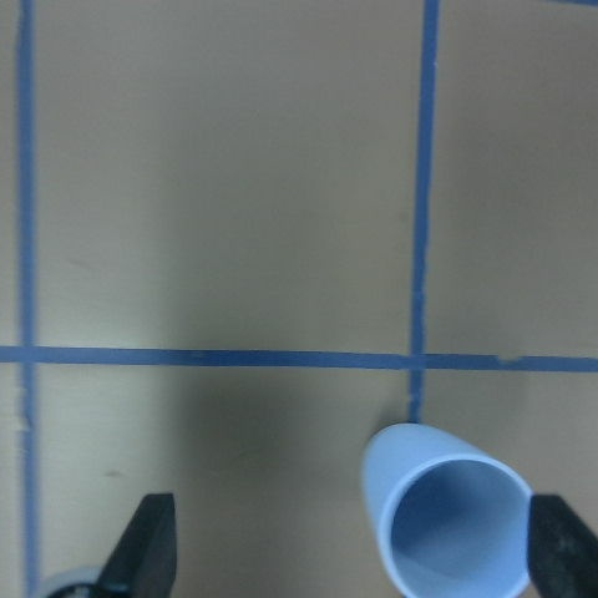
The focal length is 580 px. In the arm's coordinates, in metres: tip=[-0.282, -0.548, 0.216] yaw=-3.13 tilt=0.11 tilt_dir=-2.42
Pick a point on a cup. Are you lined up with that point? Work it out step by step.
Cup: pixel (475, 555)
Spot straight below the gripper: (292, 377)
Gap right in the picture ≈ 0.097 m
Gap up in the picture ≈ -0.092 m
Picture right, in the arm's axes = (cos(yaw), sin(yaw)) = (cos(-3.13), sin(-3.13)) = (-1.000, -0.012)
Picture up, in the arm's axes = (-sin(yaw), cos(yaw)) = (0.012, -1.000)
Move = gap right * picture right + gap up * picture up = 0.097 * (-1.000, -0.012) + (-0.092) * (0.012, -1.000) = (-0.098, 0.091) m
New position = tip + move = (-0.282, -0.548) + (-0.098, 0.091) = (-0.380, -0.457) m
Length of the move = sqrt((-0.098)^2 + 0.091^2) = 0.134 m
Lined up (within 0.02 m)? 0.134 >= 0.02, so no
